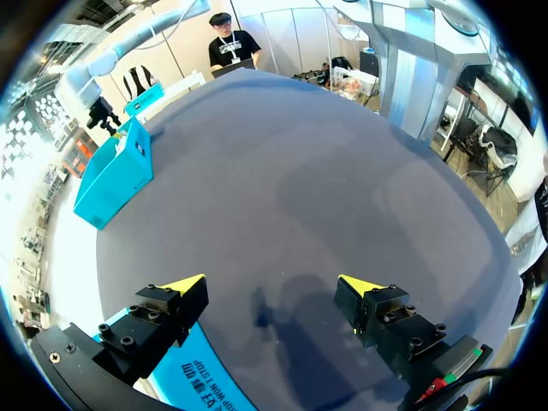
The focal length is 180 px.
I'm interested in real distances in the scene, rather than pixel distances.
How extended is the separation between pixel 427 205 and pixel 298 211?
0.870ft

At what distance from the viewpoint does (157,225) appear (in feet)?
1.188

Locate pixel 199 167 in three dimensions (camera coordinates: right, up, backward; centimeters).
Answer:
(-18.8, 10.7, -42.5)

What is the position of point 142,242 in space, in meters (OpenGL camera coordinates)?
(-0.312, -0.080, -0.347)

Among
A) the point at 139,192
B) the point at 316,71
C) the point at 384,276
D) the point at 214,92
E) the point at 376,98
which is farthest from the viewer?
the point at 316,71

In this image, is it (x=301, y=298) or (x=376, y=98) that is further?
(x=376, y=98)

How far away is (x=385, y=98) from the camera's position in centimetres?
59.6

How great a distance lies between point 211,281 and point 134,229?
0.288m

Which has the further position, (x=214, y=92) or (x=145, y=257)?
(x=214, y=92)

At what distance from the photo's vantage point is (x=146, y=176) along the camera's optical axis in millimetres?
440

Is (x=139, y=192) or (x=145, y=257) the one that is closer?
(x=145, y=257)

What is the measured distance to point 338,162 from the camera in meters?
0.347

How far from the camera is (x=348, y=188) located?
313 millimetres

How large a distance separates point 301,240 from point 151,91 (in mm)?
1796

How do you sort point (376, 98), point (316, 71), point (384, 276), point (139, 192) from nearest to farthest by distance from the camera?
point (384, 276), point (139, 192), point (376, 98), point (316, 71)

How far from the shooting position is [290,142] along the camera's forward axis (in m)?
0.402

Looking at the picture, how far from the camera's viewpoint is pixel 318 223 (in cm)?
29.3

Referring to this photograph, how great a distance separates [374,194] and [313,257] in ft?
0.533

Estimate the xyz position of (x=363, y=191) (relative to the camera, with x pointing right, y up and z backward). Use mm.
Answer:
(167, 33, -304)

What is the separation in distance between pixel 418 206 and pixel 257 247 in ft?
1.021

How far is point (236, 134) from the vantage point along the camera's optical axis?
0.464 meters

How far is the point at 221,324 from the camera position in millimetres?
237

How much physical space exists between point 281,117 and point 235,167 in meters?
0.207
